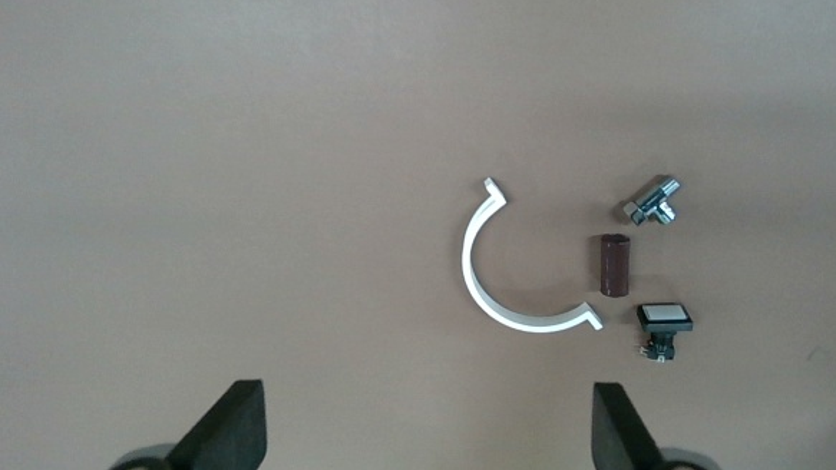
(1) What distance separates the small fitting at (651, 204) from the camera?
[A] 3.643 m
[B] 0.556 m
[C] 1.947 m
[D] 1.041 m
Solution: B
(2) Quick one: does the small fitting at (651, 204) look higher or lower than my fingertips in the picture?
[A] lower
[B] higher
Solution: B
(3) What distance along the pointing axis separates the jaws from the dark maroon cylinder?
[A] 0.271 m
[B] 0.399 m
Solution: B
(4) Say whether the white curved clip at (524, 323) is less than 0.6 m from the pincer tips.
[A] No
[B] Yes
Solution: B
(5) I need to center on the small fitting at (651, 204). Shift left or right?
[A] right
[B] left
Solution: A
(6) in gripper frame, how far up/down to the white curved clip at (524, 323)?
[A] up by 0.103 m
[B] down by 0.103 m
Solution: B
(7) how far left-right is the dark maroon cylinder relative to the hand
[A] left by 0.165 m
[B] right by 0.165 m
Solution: B
